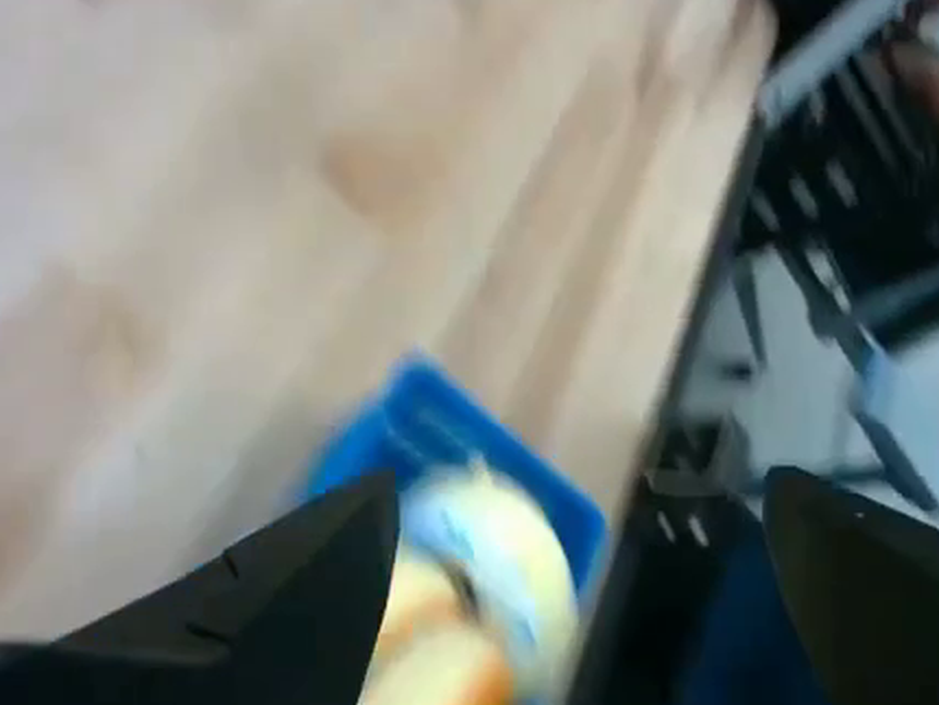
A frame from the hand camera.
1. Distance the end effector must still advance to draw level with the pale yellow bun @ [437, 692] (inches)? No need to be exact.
Still 2 inches.
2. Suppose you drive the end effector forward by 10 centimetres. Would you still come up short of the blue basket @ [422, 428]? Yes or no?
yes
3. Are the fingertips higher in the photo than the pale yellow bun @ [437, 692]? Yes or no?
Yes.
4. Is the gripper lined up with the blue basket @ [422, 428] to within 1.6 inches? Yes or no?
no
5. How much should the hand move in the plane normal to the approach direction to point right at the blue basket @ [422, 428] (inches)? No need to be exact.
Move the gripper 2 inches left and 2 inches down.
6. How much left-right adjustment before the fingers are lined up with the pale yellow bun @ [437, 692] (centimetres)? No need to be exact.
I'd say 3 centimetres left.
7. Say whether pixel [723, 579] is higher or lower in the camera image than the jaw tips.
In the camera image, pixel [723, 579] appears lower than the jaw tips.
